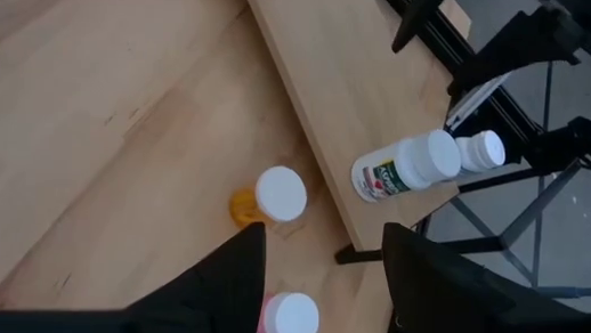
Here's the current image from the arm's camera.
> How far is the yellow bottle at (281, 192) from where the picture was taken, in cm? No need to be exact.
30 cm.
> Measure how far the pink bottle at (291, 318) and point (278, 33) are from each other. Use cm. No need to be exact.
27 cm.
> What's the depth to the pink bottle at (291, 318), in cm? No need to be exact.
26 cm.
